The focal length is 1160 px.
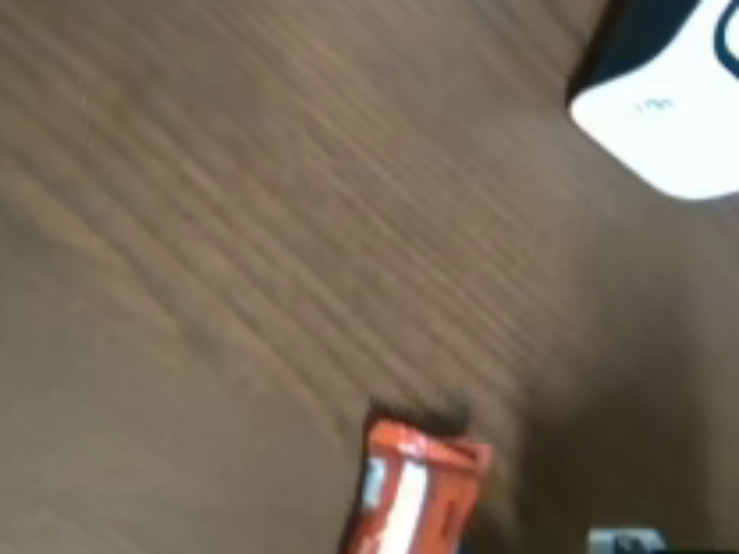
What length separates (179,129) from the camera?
0.446m

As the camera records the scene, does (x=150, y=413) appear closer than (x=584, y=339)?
Yes

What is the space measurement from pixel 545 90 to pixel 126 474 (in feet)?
0.858

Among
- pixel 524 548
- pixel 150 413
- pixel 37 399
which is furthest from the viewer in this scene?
pixel 524 548

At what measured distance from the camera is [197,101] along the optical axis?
451 mm

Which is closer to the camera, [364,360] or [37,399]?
[37,399]

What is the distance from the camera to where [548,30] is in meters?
0.557

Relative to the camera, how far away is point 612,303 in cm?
57.7

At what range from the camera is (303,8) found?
1.578ft

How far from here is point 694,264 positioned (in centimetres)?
60.9

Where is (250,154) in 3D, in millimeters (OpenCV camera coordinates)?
(-48, -49, 464)

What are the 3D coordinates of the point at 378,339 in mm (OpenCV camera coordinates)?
(2, 26, 499)

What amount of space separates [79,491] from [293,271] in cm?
12.5

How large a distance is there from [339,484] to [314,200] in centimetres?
11.8

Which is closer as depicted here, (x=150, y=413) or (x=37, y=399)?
(x=37, y=399)

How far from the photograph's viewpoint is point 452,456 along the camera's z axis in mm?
503

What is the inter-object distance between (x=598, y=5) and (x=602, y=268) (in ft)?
0.395

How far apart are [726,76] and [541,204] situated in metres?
0.088

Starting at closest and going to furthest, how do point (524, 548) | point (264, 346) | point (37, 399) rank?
1. point (37, 399)
2. point (264, 346)
3. point (524, 548)

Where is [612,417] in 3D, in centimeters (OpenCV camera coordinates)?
(10.9, 6.6, 57.6)

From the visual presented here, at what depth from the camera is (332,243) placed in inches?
19.15

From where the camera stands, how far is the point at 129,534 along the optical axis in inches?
16.90

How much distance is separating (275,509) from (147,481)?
0.059 metres
